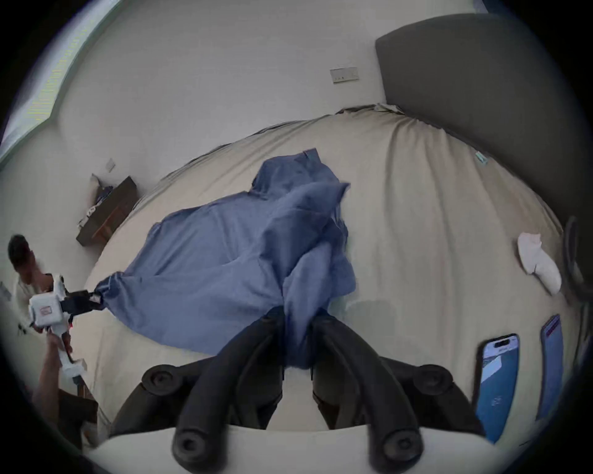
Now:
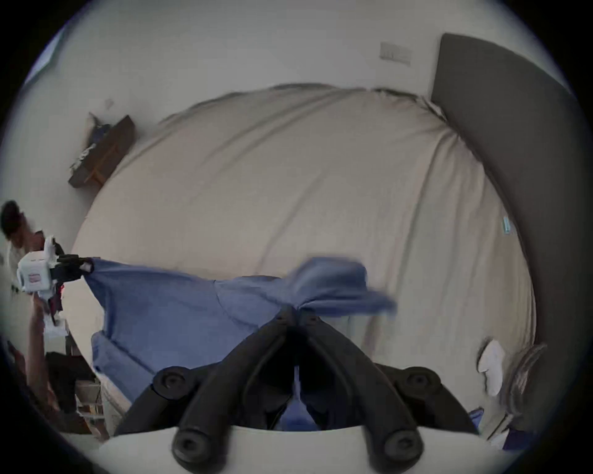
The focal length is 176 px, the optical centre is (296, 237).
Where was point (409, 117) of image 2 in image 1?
[369, 120]
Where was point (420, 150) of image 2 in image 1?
[381, 135]
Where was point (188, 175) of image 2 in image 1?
[191, 204]
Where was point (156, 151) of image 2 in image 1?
[160, 200]
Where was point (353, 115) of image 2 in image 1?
[321, 132]
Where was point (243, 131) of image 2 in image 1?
[234, 165]
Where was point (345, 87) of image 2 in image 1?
[312, 117]
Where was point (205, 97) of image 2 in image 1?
[196, 153]
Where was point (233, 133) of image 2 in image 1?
[225, 169]
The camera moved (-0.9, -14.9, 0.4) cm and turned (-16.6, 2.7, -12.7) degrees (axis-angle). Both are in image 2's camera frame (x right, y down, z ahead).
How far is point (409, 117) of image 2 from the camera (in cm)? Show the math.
Same point in image 1: (369, 120)
Lens distortion: too large to triangulate
Depth ~ 51.0 cm
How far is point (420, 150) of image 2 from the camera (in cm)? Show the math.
Same point in image 1: (381, 135)
Lens distortion: too large to triangulate
Depth ~ 39.5 cm
